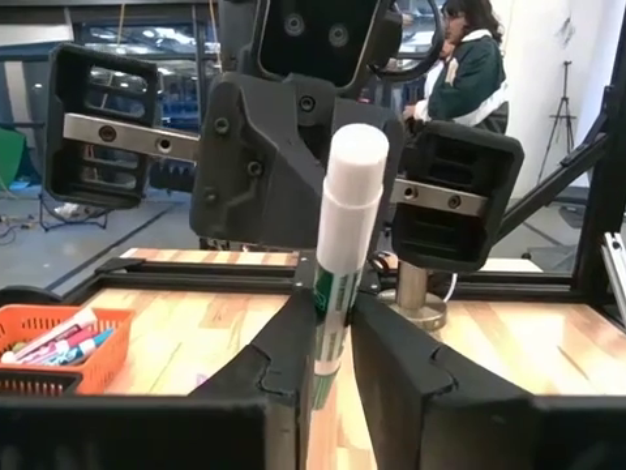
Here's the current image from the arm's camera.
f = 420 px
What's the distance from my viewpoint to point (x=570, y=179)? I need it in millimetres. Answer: 565
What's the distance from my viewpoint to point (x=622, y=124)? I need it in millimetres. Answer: 538
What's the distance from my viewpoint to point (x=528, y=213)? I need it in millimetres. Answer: 583
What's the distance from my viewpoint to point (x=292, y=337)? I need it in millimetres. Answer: 78
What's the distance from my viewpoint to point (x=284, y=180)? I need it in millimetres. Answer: 139
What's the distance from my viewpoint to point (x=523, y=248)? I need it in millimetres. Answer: 3437
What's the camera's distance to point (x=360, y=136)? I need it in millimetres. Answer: 81
